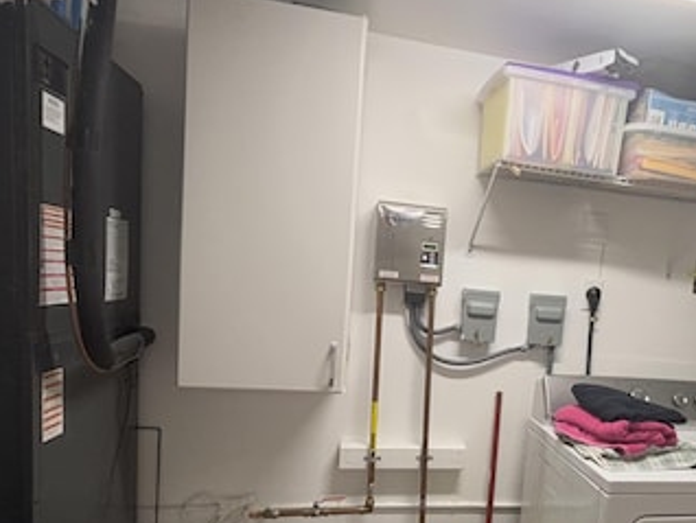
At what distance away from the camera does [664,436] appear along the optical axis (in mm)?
1576

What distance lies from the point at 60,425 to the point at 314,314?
28.5 inches

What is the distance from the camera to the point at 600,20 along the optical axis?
5.96ft

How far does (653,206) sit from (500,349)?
0.90 m

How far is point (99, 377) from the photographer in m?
1.88

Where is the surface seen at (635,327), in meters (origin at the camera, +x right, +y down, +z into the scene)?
(1.24, 0.27, 2.18)

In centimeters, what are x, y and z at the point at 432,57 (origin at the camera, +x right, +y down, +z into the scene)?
(35, -76, 226)

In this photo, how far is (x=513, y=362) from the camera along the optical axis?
221cm

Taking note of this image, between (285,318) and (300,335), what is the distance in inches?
2.9

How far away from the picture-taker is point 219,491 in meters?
2.24

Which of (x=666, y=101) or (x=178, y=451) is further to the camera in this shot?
(x=178, y=451)

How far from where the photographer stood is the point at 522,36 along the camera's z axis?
2.05 m

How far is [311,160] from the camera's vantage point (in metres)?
1.90

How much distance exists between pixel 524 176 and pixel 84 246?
138 centimetres

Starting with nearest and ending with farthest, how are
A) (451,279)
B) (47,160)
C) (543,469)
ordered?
(47,160) → (543,469) → (451,279)

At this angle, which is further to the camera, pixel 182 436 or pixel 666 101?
pixel 182 436

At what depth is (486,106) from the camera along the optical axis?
2141 millimetres

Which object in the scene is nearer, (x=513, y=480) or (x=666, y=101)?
(x=666, y=101)

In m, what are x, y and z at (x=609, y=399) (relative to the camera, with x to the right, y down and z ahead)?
(0.92, 0.48, 1.78)

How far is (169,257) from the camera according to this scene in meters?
2.26

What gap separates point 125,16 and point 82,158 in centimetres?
96

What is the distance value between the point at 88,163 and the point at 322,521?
150 cm

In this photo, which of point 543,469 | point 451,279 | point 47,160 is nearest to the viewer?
point 47,160
